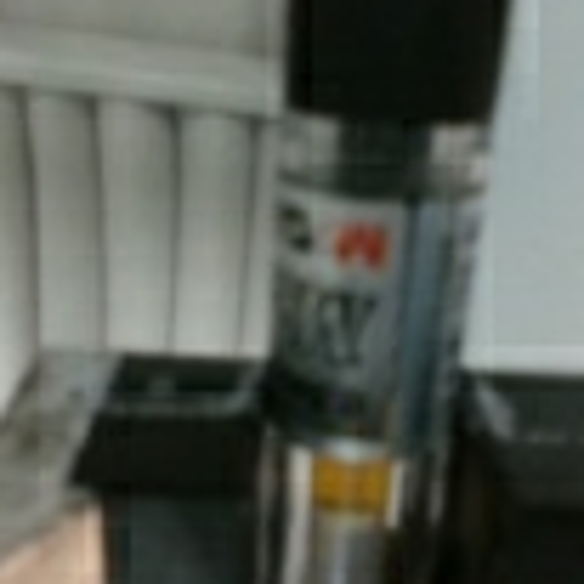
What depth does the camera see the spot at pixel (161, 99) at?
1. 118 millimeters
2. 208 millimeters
1
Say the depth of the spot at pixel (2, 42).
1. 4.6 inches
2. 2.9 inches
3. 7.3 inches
1
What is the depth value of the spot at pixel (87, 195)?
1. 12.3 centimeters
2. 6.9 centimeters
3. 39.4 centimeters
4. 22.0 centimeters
1
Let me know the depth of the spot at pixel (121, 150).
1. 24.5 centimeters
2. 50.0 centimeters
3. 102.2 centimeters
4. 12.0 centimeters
4
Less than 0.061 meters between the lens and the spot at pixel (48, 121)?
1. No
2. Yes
1
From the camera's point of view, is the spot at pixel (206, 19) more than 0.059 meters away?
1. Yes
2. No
1
